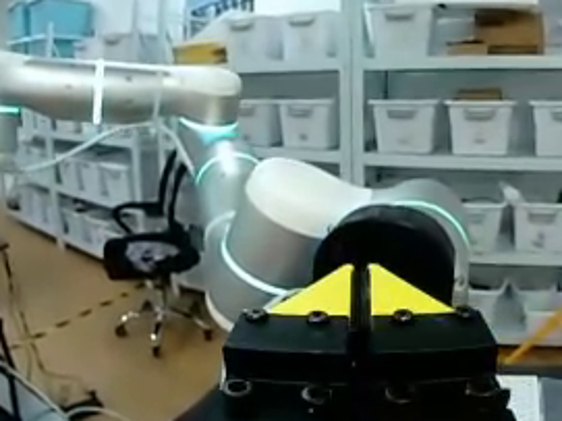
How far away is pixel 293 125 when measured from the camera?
2035mm

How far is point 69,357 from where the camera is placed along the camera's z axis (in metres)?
1.96

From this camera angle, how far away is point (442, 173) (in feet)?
6.78

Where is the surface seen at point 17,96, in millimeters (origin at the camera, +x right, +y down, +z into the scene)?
(-413, -144, 572)

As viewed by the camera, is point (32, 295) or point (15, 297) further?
point (32, 295)

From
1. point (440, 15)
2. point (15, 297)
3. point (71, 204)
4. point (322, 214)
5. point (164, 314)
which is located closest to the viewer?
point (322, 214)

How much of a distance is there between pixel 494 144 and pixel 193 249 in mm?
1456

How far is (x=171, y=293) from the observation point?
8.614 feet

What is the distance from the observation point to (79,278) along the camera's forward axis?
286.2 cm

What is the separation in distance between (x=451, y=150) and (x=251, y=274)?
162.3 centimetres

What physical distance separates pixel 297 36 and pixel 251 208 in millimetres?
1769

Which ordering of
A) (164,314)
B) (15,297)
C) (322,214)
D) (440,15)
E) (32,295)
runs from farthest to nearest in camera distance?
(32,295)
(164,314)
(440,15)
(15,297)
(322,214)

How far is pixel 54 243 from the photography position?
11.435 ft

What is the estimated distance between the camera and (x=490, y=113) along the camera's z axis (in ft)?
5.13

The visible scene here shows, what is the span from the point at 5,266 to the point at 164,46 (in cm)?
155.7

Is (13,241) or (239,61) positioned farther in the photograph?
(13,241)

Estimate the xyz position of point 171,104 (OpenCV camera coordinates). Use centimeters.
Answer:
(-18.0, -16.1, 67.6)

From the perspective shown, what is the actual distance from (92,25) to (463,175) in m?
3.24

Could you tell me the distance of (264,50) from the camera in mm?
2054

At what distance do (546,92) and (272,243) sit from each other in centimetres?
199.4

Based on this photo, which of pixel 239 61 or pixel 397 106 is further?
pixel 239 61

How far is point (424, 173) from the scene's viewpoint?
2101 millimetres

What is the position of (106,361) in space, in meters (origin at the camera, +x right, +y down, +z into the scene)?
(-0.875, 0.780, 1.972)
